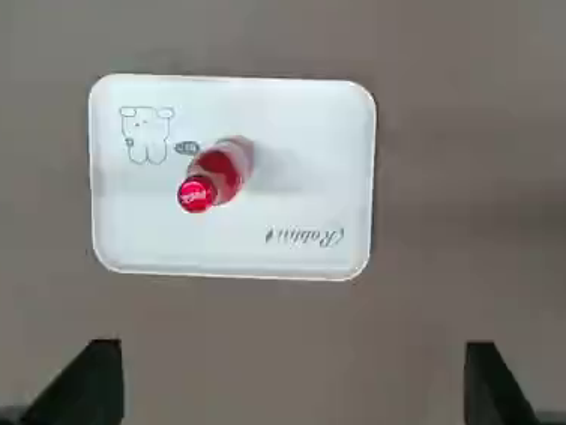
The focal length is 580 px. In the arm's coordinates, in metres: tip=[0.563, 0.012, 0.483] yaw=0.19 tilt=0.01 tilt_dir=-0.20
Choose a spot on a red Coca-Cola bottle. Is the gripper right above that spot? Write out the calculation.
Red Coca-Cola bottle: at (216, 174)
Going straight down, the gripper lands at: (326, 151)
Gap right in the image ≈ -0.090 m
Gap up in the image ≈ -0.004 m
Image right, in the arm's axes = (cos(yaw), sin(yaw)) = (cos(0.19), sin(0.19)) = (0.982, 0.189)
Image up, in the arm's axes = (-sin(yaw), cos(yaw)) = (-0.189, 0.982)
Move = gap right × image right + gap up × image up = -0.090 × (0.982, 0.189) + (-0.004) × (-0.189, 0.982) = (-0.088, -0.021) m
Goal = tip + move = (0.563, 0.012) + (-0.088, -0.021) = (0.475, -0.009) m
Distance to move = √((-0.088)² + (-0.021)²) = 0.090 m
Lined up (within 0.02 m)? 0.090 ≥ 0.02, so no
